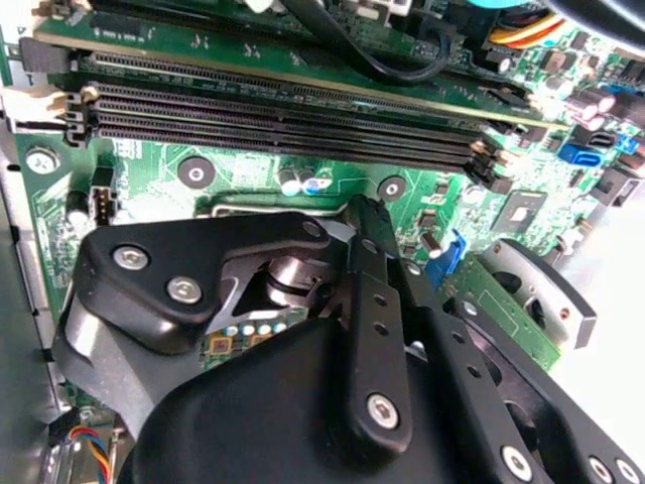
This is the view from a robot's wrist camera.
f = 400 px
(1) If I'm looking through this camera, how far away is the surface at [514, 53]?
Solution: 11.4 centimeters
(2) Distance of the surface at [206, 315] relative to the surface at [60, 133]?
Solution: 7.3 centimeters
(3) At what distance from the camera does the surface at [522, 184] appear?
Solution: 18.0 centimeters
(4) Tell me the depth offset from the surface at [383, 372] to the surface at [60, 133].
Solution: 3.2 centimeters
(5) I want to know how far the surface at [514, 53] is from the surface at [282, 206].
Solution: 8.9 centimeters
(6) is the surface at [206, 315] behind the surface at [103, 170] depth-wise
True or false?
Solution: false
